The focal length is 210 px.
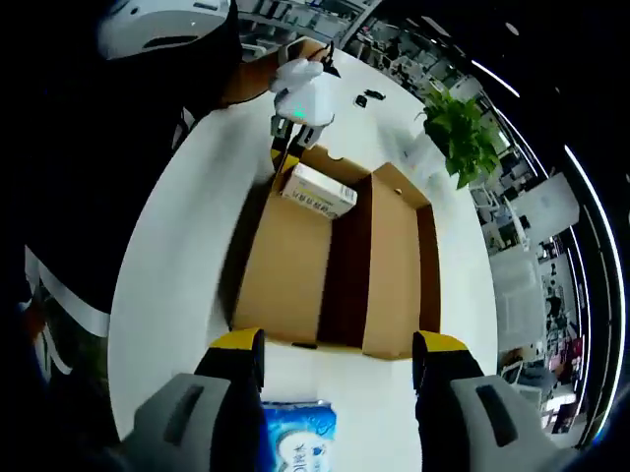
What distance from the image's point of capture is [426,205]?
0.403 m

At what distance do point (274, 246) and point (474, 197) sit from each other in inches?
121.11

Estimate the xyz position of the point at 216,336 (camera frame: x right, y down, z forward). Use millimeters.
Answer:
(-153, 130, 228)

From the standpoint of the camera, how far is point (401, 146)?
0.677 meters

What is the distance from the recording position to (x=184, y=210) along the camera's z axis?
10.27 inches

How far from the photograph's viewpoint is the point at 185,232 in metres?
0.253

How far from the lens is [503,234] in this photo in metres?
2.800

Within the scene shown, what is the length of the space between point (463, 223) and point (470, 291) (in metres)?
0.292

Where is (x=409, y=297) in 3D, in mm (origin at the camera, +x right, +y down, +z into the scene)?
(137, 97, 325)

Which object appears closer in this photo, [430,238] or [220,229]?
[220,229]

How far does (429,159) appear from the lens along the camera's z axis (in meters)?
0.600

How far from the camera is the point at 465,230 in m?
0.721

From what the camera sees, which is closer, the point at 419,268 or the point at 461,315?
the point at 419,268

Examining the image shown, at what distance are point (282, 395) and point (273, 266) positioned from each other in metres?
0.201

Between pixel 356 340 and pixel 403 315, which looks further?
pixel 403 315

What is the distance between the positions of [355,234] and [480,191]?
310.5cm

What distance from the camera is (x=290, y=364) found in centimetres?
26.4

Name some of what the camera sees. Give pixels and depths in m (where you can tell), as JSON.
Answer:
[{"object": "box", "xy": [285, 265], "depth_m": 0.312}, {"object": "white table", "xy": [187, 246], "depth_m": 0.249}, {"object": "potted green plant", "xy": [463, 138], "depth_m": 0.469}, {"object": "soft blue packet", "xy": [296, 433]}]
